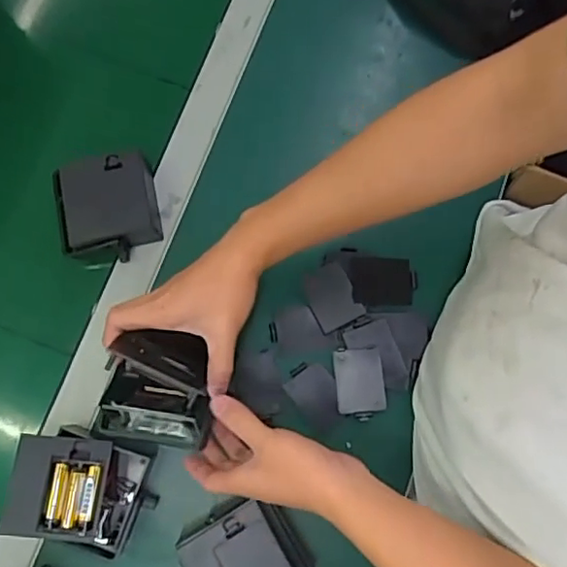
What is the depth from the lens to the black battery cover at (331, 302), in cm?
58.6
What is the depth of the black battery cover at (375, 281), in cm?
58.8
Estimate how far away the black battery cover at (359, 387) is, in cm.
57.5
